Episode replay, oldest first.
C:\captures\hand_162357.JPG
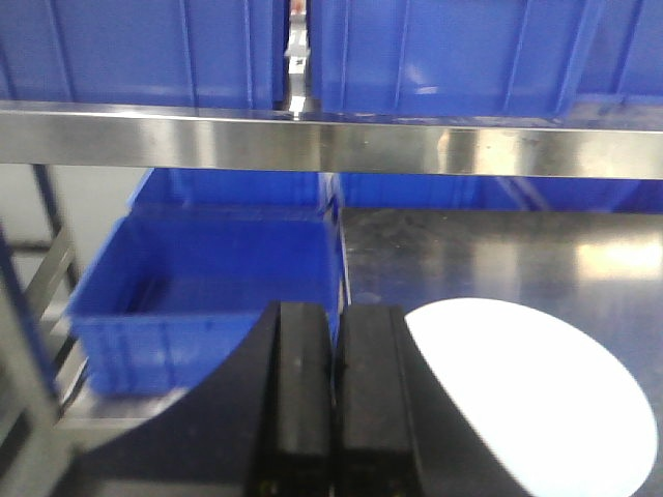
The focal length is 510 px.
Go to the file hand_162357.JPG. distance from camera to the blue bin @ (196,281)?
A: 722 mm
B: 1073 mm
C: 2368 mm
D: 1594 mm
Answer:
B: 1073 mm
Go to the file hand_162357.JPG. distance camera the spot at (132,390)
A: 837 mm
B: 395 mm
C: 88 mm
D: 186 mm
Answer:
A: 837 mm
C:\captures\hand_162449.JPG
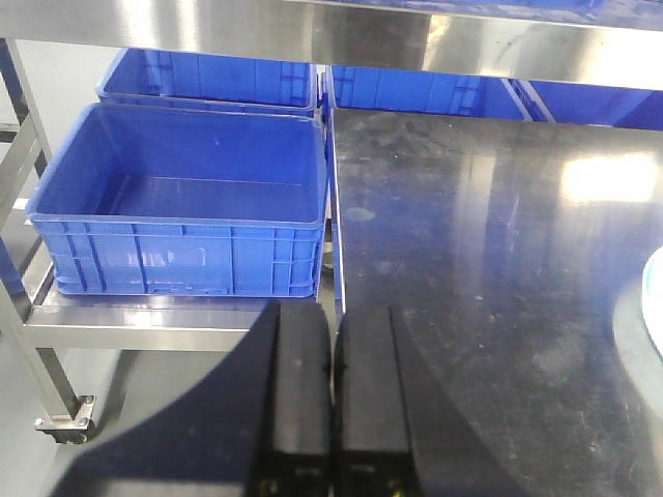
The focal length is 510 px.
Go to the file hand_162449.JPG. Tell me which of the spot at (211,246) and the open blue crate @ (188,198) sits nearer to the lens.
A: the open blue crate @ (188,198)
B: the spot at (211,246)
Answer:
B: the spot at (211,246)
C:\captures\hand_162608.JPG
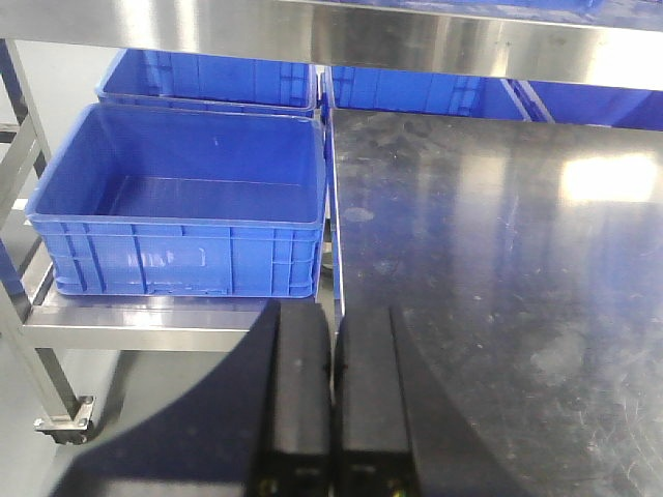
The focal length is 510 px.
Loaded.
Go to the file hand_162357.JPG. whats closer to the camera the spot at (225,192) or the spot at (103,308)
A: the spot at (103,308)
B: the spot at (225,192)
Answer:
A: the spot at (103,308)
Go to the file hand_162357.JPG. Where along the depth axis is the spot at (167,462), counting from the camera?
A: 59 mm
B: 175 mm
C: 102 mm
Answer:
A: 59 mm
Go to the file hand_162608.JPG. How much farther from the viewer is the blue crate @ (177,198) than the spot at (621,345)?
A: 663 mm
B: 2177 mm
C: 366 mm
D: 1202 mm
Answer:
A: 663 mm
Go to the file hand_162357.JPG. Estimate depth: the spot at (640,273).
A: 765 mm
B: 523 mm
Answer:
B: 523 mm
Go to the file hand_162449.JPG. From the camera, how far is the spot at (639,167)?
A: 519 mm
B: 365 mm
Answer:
A: 519 mm
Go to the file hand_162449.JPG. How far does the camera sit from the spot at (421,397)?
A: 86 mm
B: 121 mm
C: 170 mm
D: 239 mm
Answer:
A: 86 mm
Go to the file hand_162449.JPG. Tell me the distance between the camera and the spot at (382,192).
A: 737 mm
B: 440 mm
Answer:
B: 440 mm
